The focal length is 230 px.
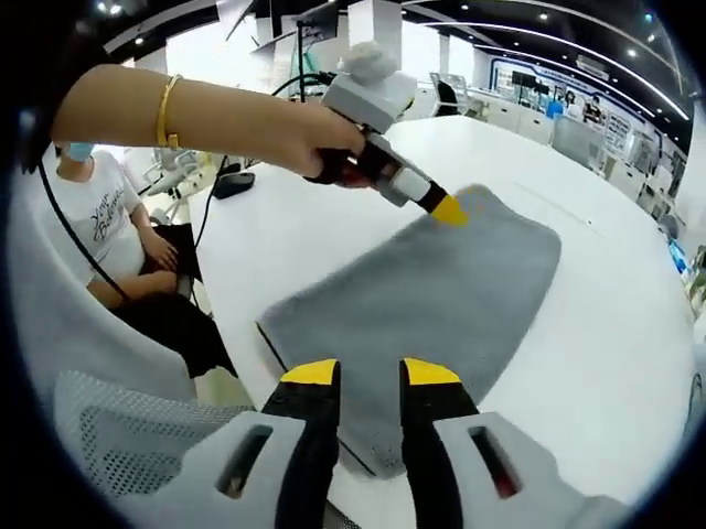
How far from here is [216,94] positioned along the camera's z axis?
0.117 m

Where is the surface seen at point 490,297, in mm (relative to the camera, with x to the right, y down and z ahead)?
(133, 42, 220)

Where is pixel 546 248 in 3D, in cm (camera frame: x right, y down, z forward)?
(25.7, -1.3, 25.6)

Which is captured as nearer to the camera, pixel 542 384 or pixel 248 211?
pixel 542 384

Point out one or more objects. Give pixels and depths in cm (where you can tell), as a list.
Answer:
- towel [441,288]: 23.2 cm
- seated person [106,237]

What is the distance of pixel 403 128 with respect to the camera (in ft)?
2.269

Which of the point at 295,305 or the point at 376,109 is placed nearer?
the point at 376,109

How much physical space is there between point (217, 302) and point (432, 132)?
2.418ft

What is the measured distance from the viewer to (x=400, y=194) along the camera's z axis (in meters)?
0.213

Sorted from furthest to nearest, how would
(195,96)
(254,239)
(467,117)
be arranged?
(467,117)
(254,239)
(195,96)

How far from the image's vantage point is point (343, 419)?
0.147m

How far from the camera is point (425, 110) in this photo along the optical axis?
2.956 m

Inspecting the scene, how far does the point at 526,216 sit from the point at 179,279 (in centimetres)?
93.4

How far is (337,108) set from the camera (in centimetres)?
16.5

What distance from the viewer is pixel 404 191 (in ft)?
0.639

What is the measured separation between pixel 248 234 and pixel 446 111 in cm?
259.7

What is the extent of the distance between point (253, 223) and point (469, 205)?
0.328m

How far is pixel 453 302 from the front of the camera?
0.218m
